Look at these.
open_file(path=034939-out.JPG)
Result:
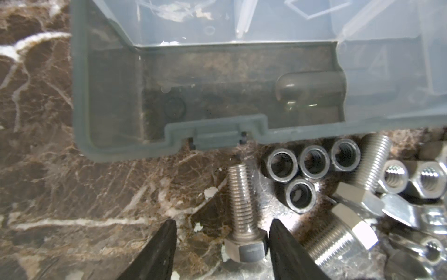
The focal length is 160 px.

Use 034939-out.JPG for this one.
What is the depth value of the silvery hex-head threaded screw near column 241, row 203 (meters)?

about 0.102 m

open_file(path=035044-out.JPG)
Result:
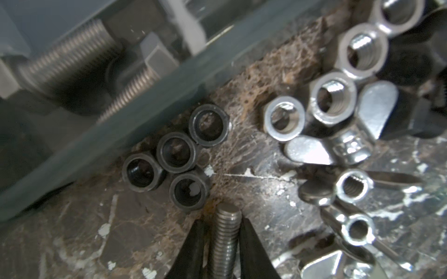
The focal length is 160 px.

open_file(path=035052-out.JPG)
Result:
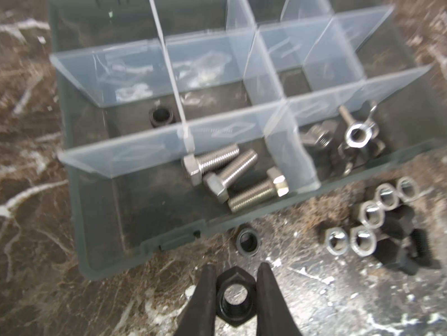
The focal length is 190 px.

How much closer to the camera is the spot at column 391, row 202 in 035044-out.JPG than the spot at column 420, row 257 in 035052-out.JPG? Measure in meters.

0.062 m

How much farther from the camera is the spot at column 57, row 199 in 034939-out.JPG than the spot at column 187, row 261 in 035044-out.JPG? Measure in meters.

0.037 m

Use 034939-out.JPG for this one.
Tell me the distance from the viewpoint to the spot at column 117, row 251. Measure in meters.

about 0.102 m

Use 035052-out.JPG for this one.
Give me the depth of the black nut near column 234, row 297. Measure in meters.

about 0.154 m

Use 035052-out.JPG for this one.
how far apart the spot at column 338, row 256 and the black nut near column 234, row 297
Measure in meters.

about 0.101 m

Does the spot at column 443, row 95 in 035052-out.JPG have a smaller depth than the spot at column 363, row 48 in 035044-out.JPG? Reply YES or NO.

NO

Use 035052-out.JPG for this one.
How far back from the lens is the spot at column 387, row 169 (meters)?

about 0.139 m

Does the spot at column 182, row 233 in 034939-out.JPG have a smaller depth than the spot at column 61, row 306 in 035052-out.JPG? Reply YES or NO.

YES

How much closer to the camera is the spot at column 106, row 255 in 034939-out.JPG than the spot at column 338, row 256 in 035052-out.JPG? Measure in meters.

0.065 m

